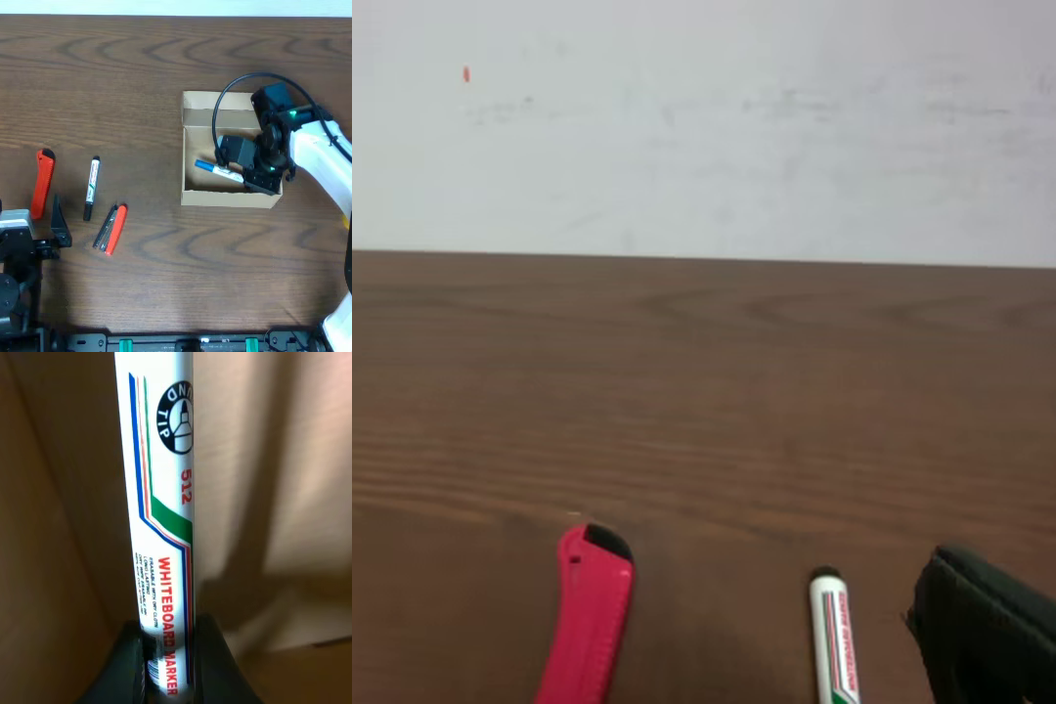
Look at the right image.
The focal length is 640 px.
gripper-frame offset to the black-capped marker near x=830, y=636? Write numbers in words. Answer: Right nine centimetres, down fifteen centimetres, forward eleven centimetres
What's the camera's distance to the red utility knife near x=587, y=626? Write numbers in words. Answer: Twenty-seven centimetres
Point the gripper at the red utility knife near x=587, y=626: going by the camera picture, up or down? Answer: Down
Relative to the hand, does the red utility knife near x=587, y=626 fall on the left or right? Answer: Left
